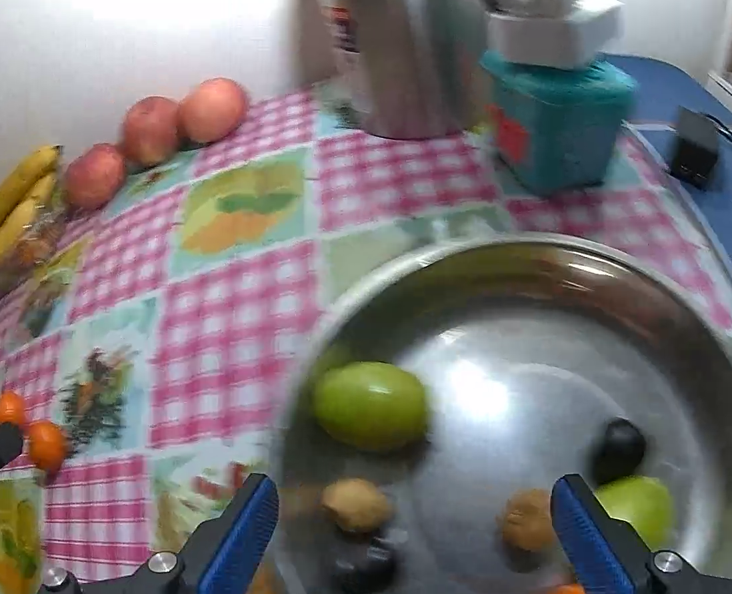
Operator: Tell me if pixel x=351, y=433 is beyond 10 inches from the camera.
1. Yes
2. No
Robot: 2
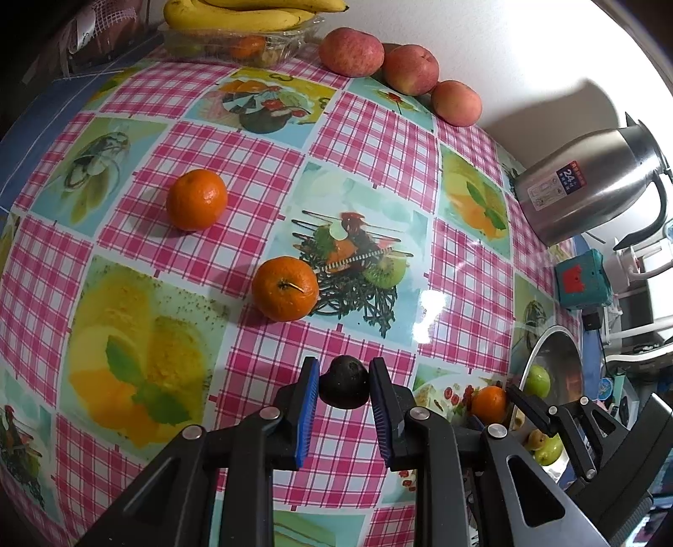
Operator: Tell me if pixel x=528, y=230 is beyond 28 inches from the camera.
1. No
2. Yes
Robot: 1
